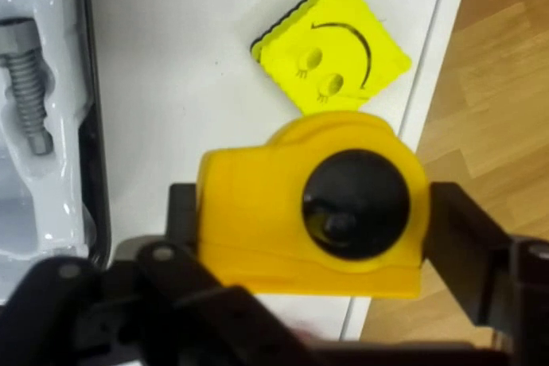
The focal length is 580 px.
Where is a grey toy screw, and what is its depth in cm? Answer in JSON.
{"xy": [25, 82], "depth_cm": 22.0}
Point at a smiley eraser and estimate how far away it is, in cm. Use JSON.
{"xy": [336, 47], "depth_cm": 25.0}
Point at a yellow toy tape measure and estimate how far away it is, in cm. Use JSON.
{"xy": [288, 214], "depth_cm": 15.8}
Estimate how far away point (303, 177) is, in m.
0.157
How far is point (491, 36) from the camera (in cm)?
39.2
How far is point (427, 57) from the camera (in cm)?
27.5
